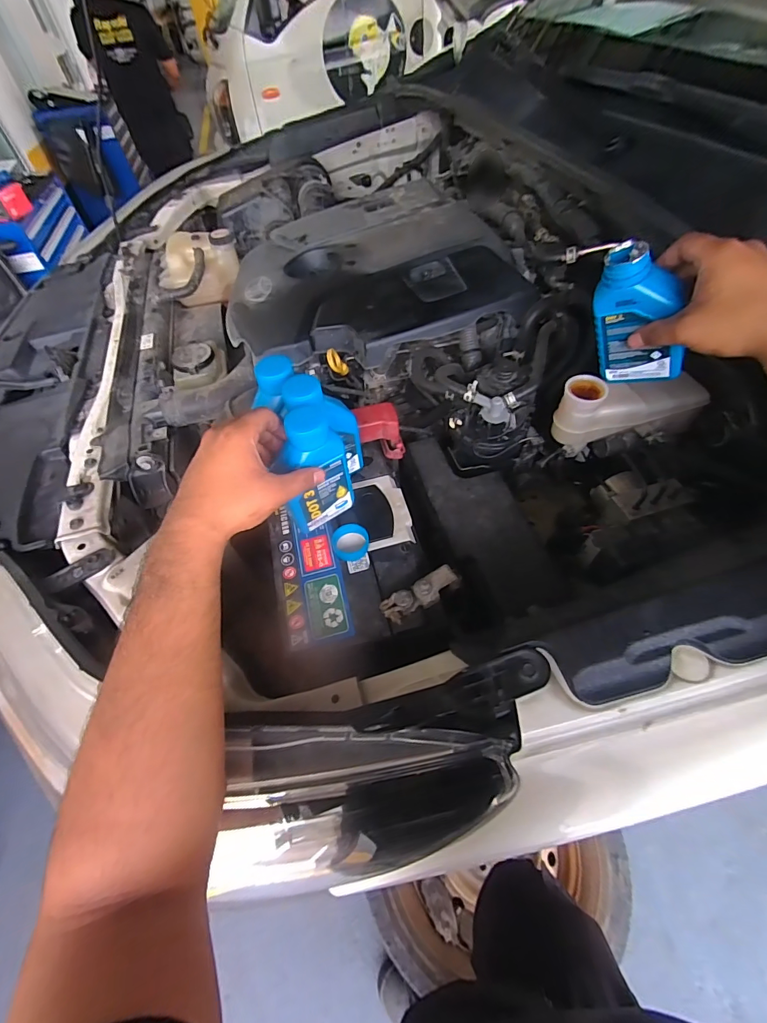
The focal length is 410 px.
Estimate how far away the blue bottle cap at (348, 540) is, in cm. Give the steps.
Endpoints: (350, 523), (350, 562)
True size: about 4.4 cm
Size in the image = 562 - 523 = 39 px
Distance = focal length * true size / size in the image = 410 * 4.4 / 39 = 46.3 cm
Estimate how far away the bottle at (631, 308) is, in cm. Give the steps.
Endpoints: (639, 241), (639, 382)
True size: about 14.0 cm
Size in the image = 382 - 241 = 141 px
Distance = focal length * true size / size in the image = 410 * 14.0 / 141 = 40.7 cm
